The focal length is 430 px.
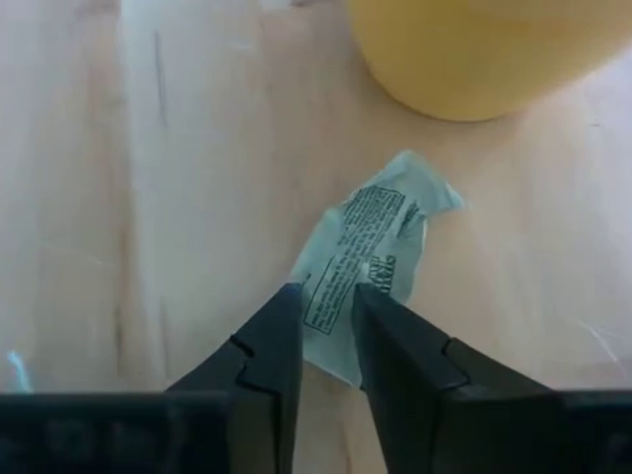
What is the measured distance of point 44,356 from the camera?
0.10 meters

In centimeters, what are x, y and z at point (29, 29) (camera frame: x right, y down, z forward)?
(-8.3, -6.0, 11.9)

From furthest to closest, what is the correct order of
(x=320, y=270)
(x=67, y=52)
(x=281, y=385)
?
1. (x=67, y=52)
2. (x=320, y=270)
3. (x=281, y=385)

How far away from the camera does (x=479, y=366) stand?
6.7 centimetres

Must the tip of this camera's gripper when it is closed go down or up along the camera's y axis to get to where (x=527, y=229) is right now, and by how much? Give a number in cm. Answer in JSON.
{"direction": "up", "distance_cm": 2.0}

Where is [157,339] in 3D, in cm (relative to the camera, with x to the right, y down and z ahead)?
(-3.6, 2.3, 9.5)

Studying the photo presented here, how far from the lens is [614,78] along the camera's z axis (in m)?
0.11

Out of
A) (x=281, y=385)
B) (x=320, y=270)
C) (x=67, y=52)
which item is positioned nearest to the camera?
(x=281, y=385)

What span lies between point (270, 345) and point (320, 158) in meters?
0.05

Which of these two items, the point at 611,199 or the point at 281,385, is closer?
the point at 281,385

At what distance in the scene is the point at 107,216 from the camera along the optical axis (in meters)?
0.10

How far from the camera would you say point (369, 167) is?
10.8cm

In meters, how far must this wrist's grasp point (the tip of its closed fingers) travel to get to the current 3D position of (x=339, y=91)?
0.06

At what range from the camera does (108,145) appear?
0.361 ft

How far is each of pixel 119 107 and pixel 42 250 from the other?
0.04m

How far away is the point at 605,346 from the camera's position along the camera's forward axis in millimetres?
97

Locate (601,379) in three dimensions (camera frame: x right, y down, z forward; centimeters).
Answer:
(6.2, 3.1, 9.6)

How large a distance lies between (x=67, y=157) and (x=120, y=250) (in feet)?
0.10

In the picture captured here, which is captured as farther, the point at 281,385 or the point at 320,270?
the point at 320,270

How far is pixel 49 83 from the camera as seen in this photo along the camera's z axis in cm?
11.5

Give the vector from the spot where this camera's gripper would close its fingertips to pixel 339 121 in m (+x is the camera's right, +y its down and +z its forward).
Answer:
(0.000, -0.048, 0.001)

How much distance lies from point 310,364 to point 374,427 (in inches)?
0.76

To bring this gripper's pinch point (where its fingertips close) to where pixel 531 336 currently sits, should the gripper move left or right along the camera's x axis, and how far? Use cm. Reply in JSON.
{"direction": "right", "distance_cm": 4.3}

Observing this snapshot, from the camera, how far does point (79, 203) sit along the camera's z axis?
0.340 ft

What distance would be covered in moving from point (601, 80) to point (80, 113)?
13.7cm
